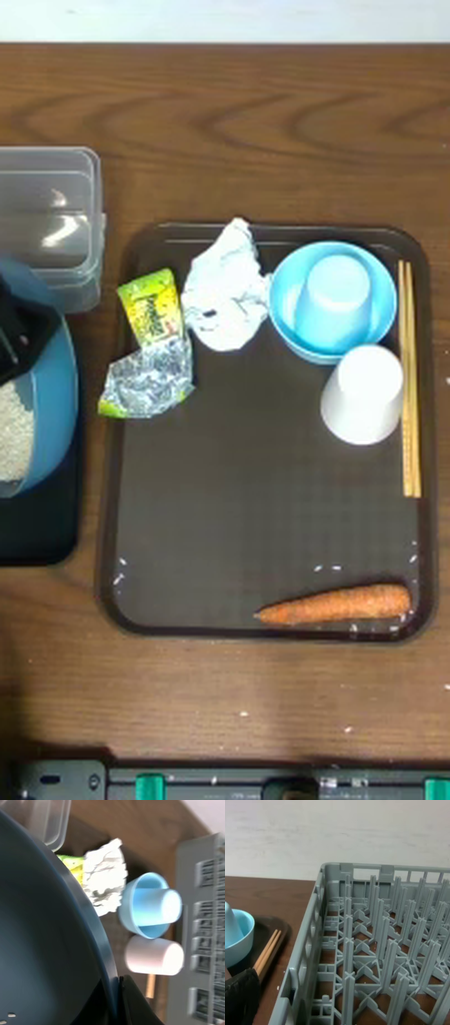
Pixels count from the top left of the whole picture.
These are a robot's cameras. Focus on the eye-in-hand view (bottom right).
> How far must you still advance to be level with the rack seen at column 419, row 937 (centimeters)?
19.2 cm.
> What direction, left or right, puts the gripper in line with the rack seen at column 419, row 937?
Right.
